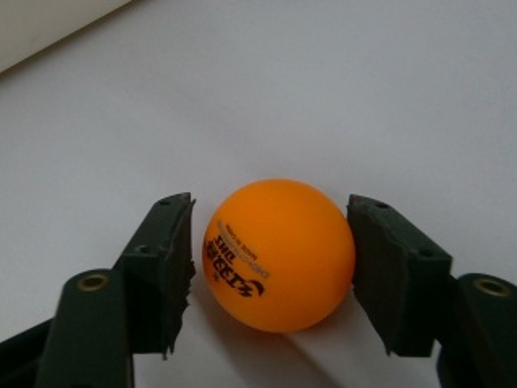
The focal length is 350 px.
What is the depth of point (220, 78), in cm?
16.1
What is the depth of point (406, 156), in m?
0.135
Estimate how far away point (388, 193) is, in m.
0.127
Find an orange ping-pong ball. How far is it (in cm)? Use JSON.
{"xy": [280, 256], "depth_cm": 6.7}
